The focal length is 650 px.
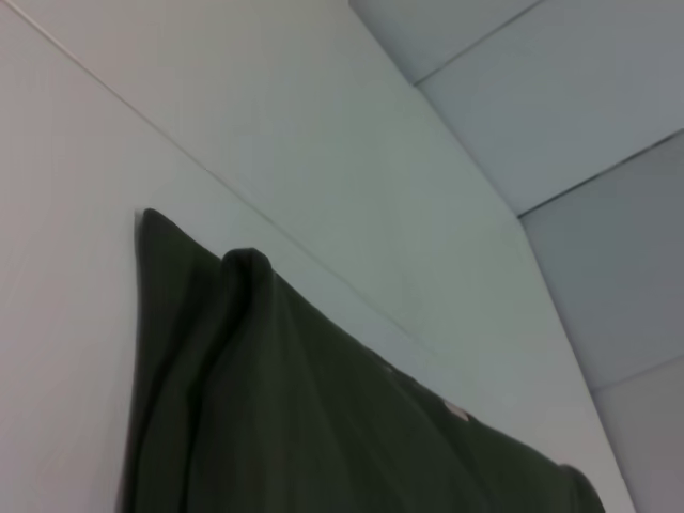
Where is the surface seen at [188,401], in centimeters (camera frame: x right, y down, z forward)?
(-5.6, 5.4, 24.9)

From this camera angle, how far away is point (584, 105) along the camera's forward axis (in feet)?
3.45

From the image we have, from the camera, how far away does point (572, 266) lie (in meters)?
1.11

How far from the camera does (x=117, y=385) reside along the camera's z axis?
0.24 metres

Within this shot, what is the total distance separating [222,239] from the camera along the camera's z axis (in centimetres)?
34.6

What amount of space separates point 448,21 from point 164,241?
77.0 centimetres

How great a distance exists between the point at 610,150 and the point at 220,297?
1002mm

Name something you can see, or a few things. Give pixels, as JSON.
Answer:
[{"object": "cloth", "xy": [300, 418]}]

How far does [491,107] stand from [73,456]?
95.0 centimetres

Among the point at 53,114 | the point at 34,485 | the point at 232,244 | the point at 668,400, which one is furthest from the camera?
the point at 668,400

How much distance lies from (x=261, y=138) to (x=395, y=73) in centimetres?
55.4

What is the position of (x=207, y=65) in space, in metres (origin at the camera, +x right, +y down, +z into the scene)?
(-0.085, -0.130, 0.436)

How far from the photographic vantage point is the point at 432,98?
102.7cm

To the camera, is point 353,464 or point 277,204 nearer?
point 353,464

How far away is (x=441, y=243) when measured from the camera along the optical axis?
710 mm

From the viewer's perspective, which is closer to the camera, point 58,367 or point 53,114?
point 58,367

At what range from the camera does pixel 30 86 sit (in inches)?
10.99

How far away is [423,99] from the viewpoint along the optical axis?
1.02 meters
